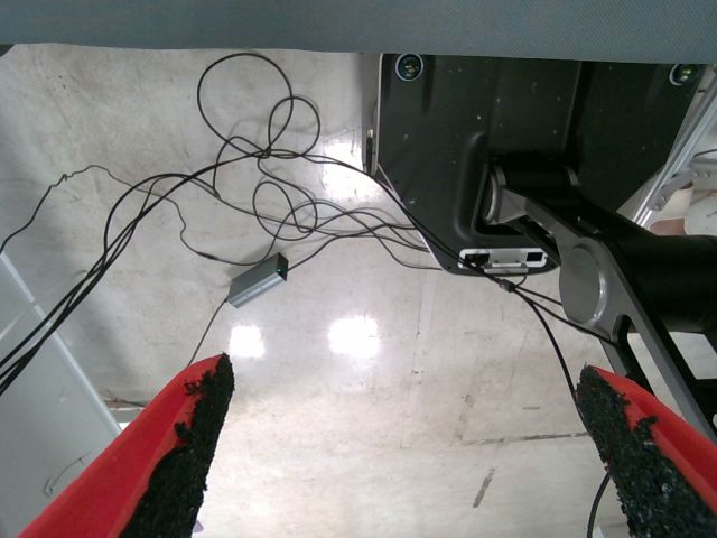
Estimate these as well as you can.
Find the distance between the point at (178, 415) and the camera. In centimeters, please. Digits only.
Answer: 7.7
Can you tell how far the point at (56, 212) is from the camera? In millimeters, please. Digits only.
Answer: 1256
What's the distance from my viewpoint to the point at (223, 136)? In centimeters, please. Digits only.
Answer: 113.4
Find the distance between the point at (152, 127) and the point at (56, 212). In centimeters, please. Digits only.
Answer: 43.6
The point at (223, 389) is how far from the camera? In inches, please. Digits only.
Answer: 3.7
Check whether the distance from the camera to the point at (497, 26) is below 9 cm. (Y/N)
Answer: N
